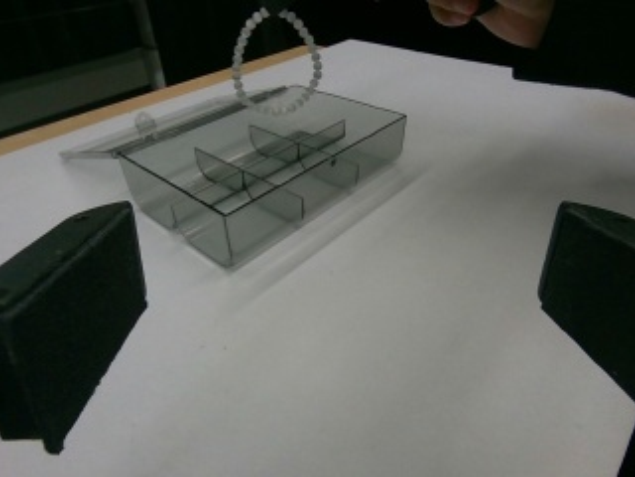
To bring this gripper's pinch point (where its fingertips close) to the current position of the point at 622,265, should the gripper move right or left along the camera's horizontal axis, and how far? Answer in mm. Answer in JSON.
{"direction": "right", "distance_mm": 45}

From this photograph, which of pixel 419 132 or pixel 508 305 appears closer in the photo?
pixel 508 305

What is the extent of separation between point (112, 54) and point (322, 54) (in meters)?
1.556

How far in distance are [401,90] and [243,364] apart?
1.382 feet

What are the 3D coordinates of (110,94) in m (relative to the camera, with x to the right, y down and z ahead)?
(-0.881, -0.611, 1.805)

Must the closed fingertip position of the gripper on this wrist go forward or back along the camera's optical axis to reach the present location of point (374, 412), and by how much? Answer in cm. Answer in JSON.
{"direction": "forward", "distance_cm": 8.0}

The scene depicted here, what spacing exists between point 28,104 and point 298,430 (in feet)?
6.023

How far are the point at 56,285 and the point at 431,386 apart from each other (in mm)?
177

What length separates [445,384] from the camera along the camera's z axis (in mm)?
202

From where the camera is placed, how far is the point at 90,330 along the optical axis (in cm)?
7.2

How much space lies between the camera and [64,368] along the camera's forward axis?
66 millimetres

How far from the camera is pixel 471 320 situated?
232mm

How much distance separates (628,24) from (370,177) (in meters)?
0.193

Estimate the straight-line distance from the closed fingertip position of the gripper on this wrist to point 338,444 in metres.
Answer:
0.109

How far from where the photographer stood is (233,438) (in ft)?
0.601

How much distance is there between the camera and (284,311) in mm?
242

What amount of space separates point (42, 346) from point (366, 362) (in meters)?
0.171

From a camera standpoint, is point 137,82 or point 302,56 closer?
point 302,56

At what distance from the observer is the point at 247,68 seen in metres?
0.616

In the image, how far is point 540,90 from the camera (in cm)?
51.3

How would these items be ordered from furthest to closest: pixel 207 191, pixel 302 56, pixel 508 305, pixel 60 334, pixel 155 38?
pixel 155 38 > pixel 302 56 > pixel 207 191 > pixel 508 305 > pixel 60 334

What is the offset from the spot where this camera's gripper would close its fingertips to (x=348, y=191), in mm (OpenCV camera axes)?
(16, -38, 220)

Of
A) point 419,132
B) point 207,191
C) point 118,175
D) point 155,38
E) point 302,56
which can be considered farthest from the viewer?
point 155,38

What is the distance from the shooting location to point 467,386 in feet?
0.658

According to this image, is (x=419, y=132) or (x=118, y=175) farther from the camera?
(x=419, y=132)

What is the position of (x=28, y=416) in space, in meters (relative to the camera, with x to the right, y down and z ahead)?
(-0.041, 0.025, 0.060)

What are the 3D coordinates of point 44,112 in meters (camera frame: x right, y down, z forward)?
(-1.045, -0.483, 1.620)
